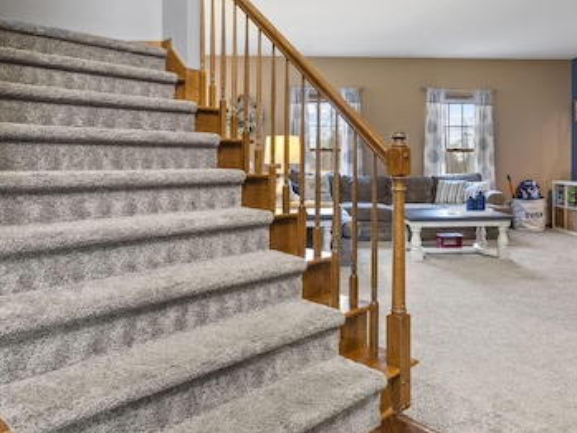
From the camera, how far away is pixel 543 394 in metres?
2.40

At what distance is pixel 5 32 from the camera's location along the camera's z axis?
108 inches

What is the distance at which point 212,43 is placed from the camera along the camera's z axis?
332 centimetres

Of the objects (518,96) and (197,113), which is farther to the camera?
(518,96)

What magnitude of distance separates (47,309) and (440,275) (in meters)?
3.79

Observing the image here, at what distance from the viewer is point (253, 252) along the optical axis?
7.83ft

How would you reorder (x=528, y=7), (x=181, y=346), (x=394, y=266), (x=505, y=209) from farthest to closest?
(x=505, y=209) > (x=528, y=7) > (x=394, y=266) > (x=181, y=346)

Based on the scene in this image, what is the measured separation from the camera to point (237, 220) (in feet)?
7.49

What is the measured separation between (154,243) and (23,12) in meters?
2.46

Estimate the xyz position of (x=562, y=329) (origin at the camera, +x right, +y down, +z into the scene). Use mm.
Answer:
(1676, 686, 3246)

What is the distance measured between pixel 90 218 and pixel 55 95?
0.65m

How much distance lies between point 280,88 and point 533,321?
5396 millimetres

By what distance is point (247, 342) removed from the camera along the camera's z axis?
185 cm

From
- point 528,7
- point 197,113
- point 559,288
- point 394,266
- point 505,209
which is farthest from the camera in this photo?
point 505,209

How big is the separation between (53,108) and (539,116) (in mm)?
7700

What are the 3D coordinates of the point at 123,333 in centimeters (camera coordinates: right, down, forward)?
(-51, 36, 177)

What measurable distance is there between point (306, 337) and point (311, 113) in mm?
6419

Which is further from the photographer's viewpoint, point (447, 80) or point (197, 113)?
point (447, 80)

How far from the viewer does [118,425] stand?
1559 mm

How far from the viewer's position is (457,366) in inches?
108

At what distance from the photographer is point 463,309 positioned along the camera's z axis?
371cm

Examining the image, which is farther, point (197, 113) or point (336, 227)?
point (197, 113)

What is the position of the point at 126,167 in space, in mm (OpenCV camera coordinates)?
(-706, -221, 2433)
